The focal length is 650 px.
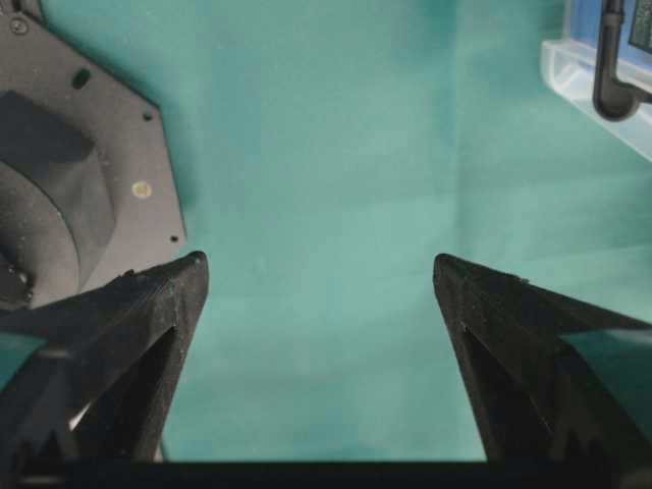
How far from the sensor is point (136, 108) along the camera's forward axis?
368 millimetres

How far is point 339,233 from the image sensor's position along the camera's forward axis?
43.7 cm

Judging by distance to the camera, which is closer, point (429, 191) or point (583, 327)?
point (583, 327)

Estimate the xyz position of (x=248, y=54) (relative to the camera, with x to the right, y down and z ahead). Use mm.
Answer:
(-39, -107, 375)

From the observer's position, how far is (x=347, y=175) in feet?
1.368

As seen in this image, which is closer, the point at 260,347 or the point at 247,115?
the point at 247,115

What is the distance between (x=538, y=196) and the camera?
43.8cm

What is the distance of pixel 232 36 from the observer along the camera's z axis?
1.210 ft

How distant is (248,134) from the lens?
0.398 metres

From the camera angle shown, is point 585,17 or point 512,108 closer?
point 585,17

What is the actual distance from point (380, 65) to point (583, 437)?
324mm

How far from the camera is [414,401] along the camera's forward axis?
0.516 metres

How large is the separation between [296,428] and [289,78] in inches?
11.07

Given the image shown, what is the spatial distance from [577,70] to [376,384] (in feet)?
0.885

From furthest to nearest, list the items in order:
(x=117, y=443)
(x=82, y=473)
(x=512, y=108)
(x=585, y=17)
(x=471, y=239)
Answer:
(x=471, y=239) → (x=512, y=108) → (x=585, y=17) → (x=117, y=443) → (x=82, y=473)

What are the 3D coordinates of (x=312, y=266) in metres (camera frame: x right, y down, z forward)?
(-0.002, 0.018, 0.447)

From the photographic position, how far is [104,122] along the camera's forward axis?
0.379 metres

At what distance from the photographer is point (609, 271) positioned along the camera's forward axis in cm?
47.3

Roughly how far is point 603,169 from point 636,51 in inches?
5.52

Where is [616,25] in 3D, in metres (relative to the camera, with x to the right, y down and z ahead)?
(0.135, -0.095, 0.288)

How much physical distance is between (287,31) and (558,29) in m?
0.162

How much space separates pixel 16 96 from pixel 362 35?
7.89 inches

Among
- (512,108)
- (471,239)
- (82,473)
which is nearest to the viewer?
(82,473)
